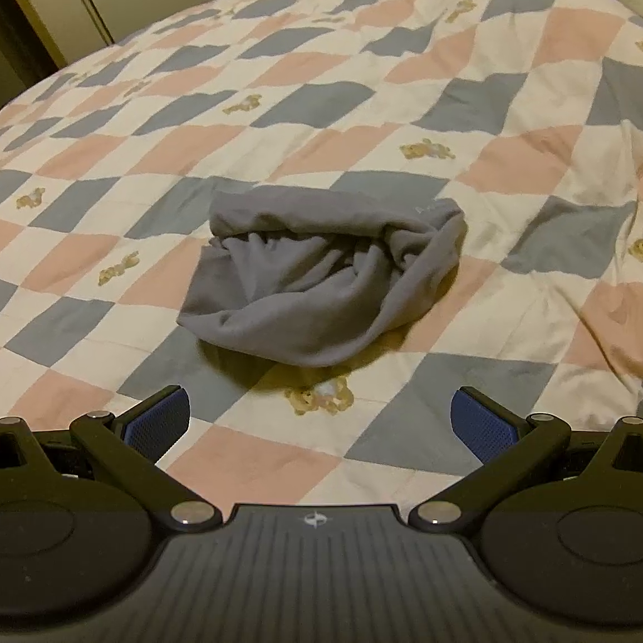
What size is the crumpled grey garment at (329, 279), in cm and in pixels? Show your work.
True span ~ 26.0 cm
Opposite edges: (196, 267), (438, 289)
Span in the image = sqrt((438 - 196)**2 + (289 - 267)**2) = 243 px
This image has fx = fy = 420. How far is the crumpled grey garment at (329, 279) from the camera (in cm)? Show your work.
Depth = focal length * true span / span in the image = 420 * 26.0 / 243 = 44.9 cm
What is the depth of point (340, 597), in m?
0.042
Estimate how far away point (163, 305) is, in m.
0.500
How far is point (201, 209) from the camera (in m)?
0.587
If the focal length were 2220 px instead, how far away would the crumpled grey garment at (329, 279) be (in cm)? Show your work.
Depth = focal length * true span / span in the image = 2220 * 26.0 / 243 = 237.5 cm
